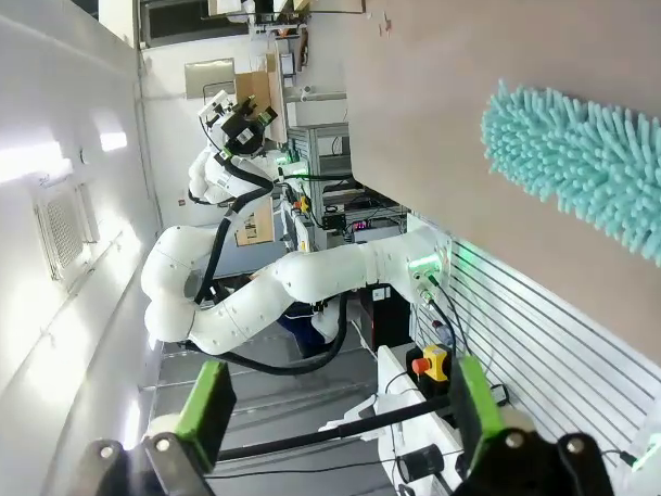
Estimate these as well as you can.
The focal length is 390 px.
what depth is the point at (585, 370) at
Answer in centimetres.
The camera is 51.4 cm from the point at (585, 370).
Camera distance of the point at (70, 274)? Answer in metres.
Approximately 2.663 m.
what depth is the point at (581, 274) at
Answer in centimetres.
Depth: 36.4 cm.
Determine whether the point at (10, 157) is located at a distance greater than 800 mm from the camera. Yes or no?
Yes.
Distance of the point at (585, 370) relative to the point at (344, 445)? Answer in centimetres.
I'd say 324.9 cm.
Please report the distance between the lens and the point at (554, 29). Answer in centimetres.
That's 32.2 cm.
